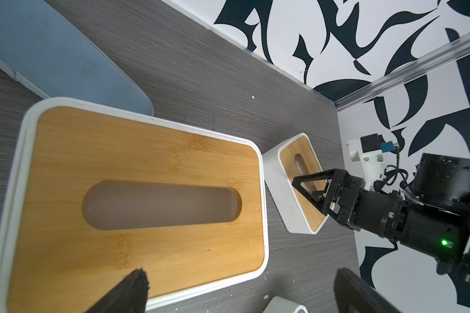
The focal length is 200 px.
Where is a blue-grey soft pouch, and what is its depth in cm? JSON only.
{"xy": [27, 38], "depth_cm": 20.4}
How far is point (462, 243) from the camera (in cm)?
21.3
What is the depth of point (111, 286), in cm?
11.8
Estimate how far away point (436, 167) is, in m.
0.224
